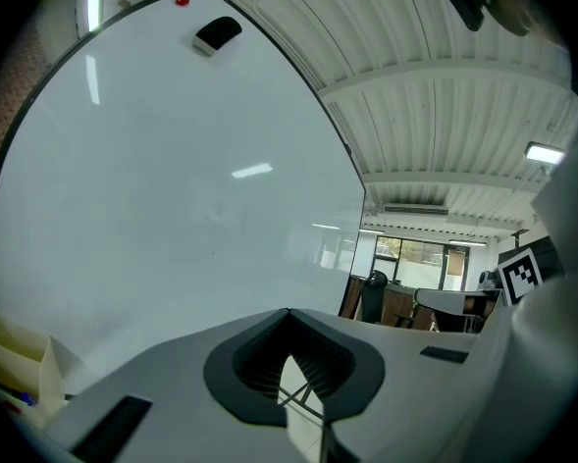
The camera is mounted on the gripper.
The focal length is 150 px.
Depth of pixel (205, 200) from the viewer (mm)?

215 millimetres

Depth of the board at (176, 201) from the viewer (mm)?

182 millimetres

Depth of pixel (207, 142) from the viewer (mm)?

201 millimetres

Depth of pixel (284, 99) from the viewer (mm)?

304 millimetres

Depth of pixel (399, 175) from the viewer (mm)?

2211 millimetres

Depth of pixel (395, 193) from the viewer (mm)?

2900 millimetres

